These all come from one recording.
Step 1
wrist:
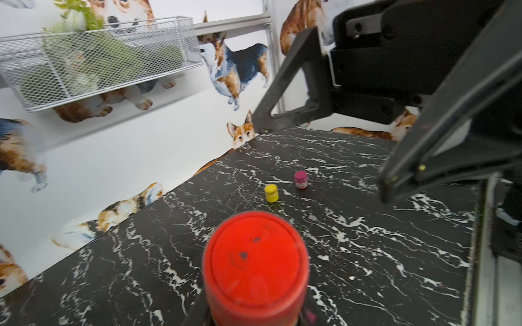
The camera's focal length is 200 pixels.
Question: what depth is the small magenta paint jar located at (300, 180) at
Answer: 0.546 metres

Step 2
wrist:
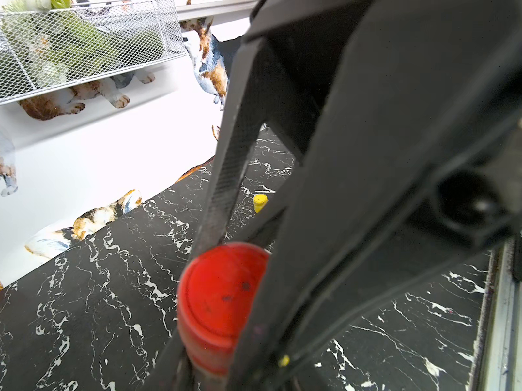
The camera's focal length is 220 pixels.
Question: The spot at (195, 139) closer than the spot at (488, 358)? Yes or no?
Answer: no

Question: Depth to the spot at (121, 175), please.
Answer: 0.591 metres

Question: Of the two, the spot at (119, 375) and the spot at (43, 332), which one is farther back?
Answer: the spot at (43, 332)

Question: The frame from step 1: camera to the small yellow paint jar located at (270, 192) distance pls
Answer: 0.520 metres

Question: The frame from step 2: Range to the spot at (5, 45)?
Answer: 0.295 metres

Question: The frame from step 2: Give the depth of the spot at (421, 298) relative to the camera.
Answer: 0.350 metres

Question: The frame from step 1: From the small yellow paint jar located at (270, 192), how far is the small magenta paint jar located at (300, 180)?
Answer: 0.089 metres

